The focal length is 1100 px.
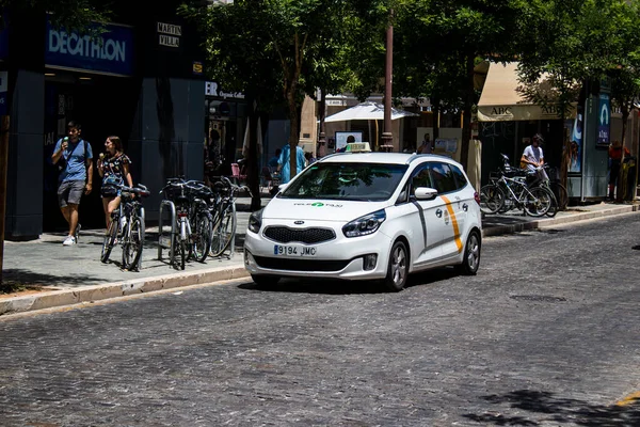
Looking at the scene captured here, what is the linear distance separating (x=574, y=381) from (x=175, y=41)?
14687 mm

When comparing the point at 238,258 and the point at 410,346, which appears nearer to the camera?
the point at 410,346

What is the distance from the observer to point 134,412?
661 centimetres

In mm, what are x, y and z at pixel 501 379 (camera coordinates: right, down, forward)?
(1296, 1182, 7852)

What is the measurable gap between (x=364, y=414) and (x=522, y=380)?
1.64 m

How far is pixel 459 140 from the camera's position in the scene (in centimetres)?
3269

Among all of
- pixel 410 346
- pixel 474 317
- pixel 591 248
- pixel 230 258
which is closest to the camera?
pixel 410 346

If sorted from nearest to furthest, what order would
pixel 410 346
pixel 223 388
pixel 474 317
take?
1. pixel 223 388
2. pixel 410 346
3. pixel 474 317

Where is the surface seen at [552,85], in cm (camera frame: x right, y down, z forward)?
(546, -300, 2595)

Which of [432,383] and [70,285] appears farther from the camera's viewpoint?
[70,285]

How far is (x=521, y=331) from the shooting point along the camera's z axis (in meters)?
10.1

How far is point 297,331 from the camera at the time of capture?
9797mm

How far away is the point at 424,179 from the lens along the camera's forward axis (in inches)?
552

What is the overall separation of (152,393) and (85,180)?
37.7 feet

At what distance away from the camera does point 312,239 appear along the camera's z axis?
12.5 m

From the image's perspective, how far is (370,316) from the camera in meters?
10.9

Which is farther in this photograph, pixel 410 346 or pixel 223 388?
pixel 410 346

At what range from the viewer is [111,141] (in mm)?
16594

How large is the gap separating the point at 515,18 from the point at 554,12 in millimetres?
932

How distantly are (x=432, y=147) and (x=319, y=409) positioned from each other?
28.3 meters

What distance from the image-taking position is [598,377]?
8023 millimetres

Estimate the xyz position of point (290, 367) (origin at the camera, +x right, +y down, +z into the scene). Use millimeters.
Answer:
(-215, 1130, 8078)

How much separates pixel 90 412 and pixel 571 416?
291 cm
